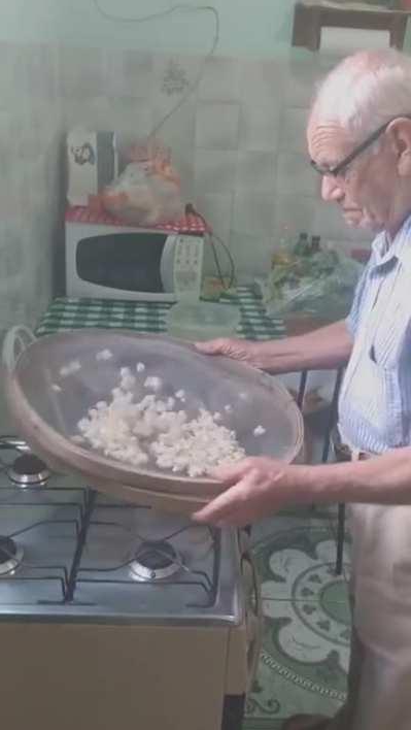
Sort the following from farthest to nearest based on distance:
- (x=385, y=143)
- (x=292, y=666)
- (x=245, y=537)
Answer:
(x=292, y=666) > (x=245, y=537) > (x=385, y=143)

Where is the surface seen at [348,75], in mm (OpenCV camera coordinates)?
(194, -392, 1013)

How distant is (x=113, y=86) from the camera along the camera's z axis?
87.0 inches

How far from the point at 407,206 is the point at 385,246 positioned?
4.3 inches

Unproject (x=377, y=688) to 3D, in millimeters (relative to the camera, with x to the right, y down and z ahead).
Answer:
(280, 525, 1212)

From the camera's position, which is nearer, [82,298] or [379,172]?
[379,172]

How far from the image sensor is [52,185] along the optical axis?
210 centimetres

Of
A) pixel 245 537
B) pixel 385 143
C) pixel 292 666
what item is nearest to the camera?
pixel 385 143

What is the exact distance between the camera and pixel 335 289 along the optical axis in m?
2.14

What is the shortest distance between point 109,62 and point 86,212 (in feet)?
1.48

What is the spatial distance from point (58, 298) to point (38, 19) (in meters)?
0.75

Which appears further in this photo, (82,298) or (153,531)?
(82,298)

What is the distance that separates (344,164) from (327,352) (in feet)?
1.45

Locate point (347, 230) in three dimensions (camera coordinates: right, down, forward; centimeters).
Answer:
(46, -43, 241)

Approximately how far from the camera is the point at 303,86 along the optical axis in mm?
2248

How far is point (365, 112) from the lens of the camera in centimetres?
100

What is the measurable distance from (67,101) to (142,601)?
1.70m

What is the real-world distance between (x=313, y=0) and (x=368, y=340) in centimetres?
139

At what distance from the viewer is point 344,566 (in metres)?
2.11

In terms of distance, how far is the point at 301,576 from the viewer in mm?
2049

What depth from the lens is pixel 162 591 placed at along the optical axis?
94 cm

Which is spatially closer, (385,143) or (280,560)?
(385,143)

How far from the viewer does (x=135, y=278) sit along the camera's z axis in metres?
2.19
